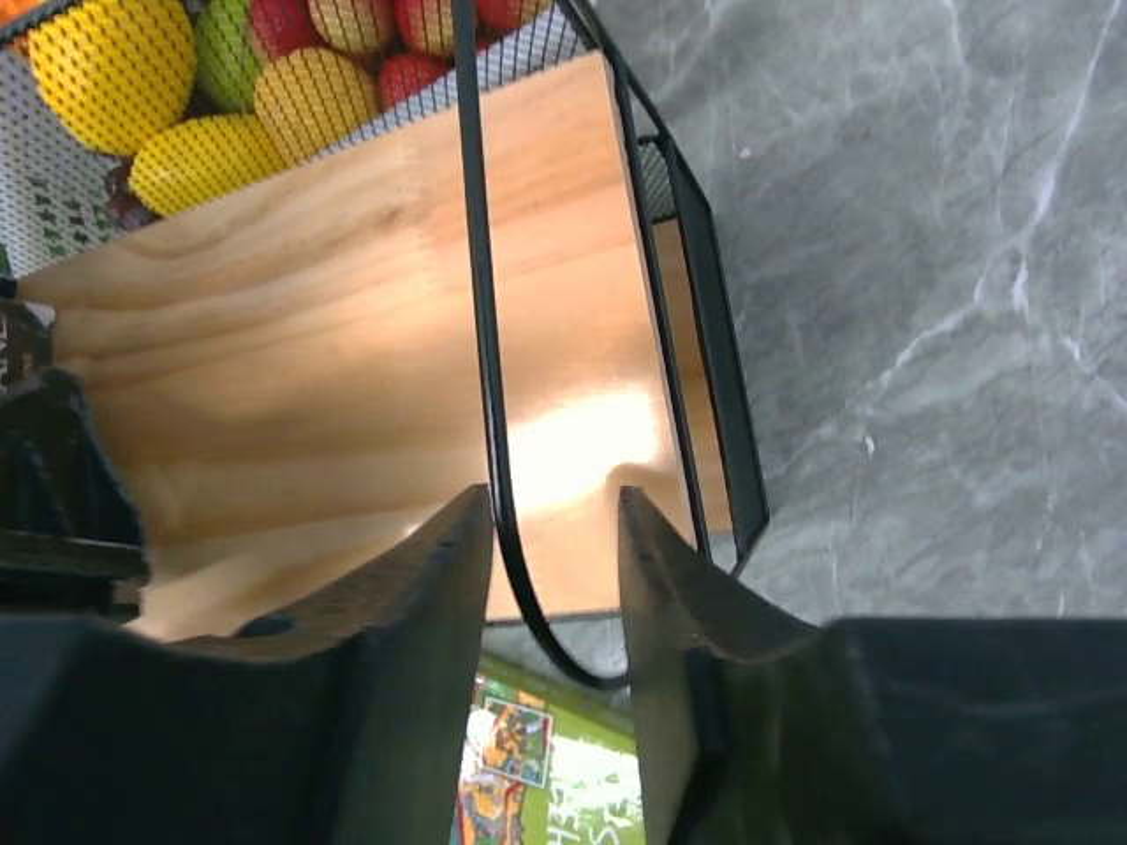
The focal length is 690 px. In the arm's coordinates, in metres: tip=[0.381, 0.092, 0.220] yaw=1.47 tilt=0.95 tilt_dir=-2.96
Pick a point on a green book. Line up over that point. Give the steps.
Green book: at (550, 764)
Where the gripper would land: (611, 491)
Offset right in the image ≈ -0.084 m
Offset up in the image ≈ -0.152 m
Image right, in the arm's axes = (cos(yaw), sin(yaw)) = (cos(1.47), sin(1.47)) = (0.101, 0.995)
Image up, in the arm's axes = (-sin(yaw), cos(yaw)) = (-0.995, 0.101)
Move = offset right · image right + offset up · image up = -0.084 · (0.101, 0.995) + (-0.152) · (-0.995, 0.101) = (0.143, -0.099) m
New position = tip + move = (0.381, 0.092) + (0.143, -0.099) = (0.524, -0.007) m
Distance to move = √(0.143² + (-0.099)²) = 0.174 m
Lined up already (within 0.02 m)? 0.174 ≥ 0.02, so no
